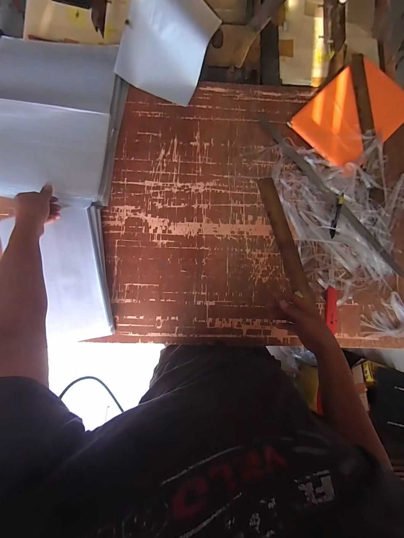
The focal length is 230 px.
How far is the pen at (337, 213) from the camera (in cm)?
64.2
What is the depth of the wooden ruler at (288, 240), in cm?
65.7
